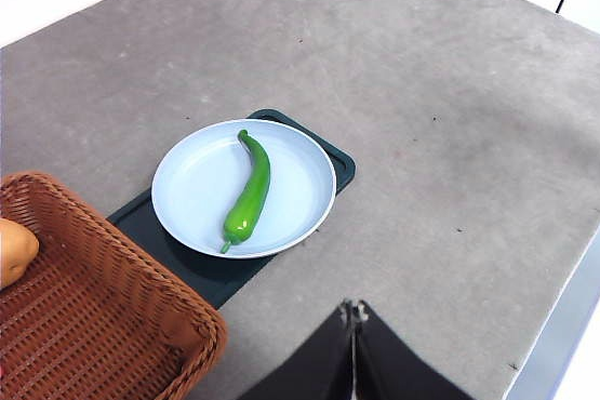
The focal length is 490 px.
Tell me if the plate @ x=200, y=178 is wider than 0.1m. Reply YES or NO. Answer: YES
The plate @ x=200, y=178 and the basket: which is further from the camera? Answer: the plate
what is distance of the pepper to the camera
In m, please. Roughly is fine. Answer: 0.53m
